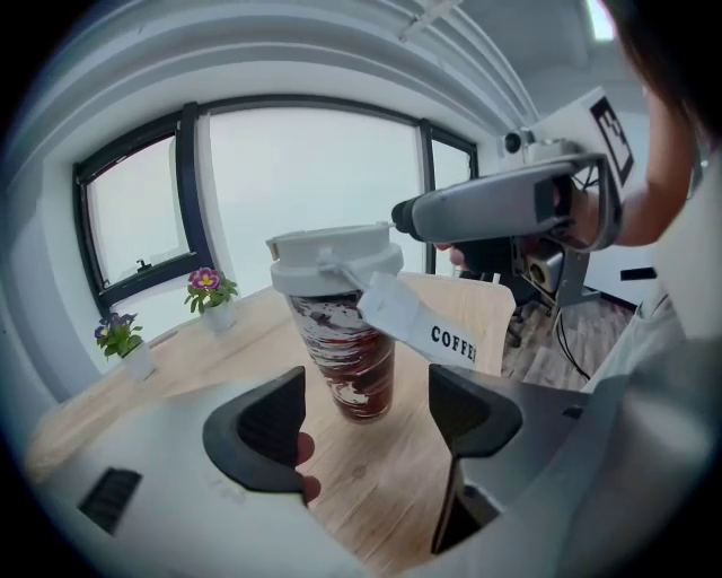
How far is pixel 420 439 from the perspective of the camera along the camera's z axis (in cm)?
13.0

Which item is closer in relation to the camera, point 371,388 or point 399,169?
point 371,388

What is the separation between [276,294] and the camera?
521 millimetres

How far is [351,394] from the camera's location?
123mm

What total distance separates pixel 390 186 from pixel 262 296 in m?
1.18

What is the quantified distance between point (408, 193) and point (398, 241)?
41.7cm

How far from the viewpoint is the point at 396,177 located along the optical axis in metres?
1.19

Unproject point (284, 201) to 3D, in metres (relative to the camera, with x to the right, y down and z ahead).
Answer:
(-0.468, -0.505, 0.889)

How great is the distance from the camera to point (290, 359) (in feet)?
0.84

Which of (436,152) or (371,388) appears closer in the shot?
(371,388)

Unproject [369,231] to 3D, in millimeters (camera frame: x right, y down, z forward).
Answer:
(2, -27, 80)

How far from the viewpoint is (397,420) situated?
154 millimetres

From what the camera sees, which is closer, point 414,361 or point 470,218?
point 470,218

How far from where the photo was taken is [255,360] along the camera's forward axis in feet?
0.83

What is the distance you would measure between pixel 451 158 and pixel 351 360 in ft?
6.81

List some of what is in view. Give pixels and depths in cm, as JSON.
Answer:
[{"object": "travel cup", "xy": [344, 361], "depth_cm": 10.4}]

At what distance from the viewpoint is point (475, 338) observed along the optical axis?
9.88 inches

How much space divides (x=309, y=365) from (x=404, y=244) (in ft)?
4.32
